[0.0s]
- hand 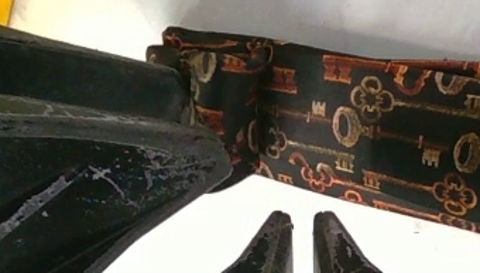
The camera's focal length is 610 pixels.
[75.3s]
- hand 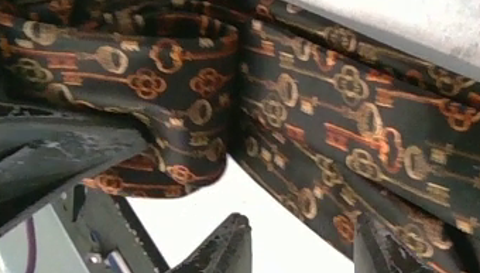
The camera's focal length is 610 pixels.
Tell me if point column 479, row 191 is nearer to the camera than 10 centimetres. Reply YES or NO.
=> NO
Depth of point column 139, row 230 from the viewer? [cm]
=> about 37.3 centimetres
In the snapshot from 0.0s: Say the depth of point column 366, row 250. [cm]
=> about 11.0 centimetres
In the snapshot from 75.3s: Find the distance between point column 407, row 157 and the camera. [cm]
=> about 15.4 centimetres
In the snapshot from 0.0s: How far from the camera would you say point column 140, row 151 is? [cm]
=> about 13.4 centimetres
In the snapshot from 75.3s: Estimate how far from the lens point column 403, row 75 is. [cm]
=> about 15.5 centimetres
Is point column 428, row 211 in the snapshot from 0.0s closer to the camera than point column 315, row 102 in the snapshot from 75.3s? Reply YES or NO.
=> YES
